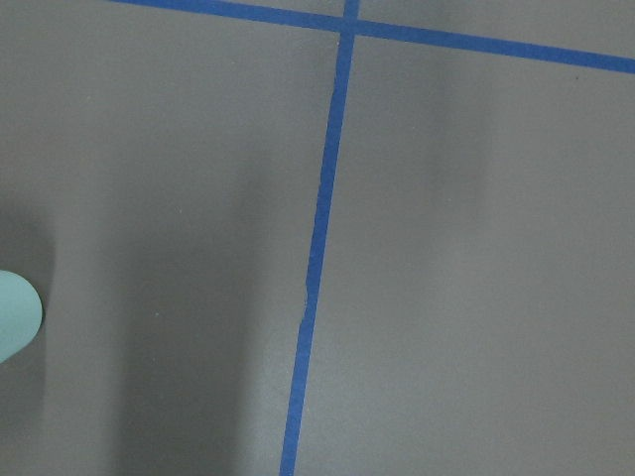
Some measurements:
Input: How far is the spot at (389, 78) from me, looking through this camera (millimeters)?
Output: 315
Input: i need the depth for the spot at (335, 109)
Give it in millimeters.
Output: 316
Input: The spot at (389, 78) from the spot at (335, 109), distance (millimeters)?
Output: 42
